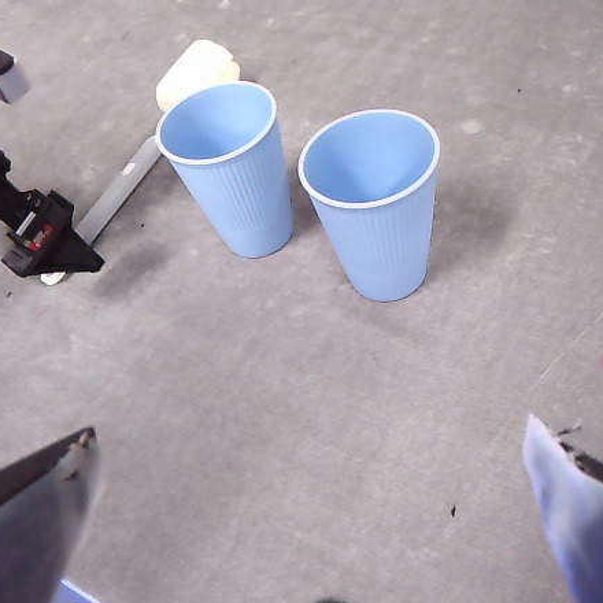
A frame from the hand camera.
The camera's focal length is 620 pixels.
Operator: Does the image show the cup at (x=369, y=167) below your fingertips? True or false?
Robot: false
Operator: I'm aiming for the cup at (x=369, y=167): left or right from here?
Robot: right
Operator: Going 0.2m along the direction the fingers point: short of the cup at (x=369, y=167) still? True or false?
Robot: true
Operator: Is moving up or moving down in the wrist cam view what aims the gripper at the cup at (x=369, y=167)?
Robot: up
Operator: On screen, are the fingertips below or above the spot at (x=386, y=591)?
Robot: above
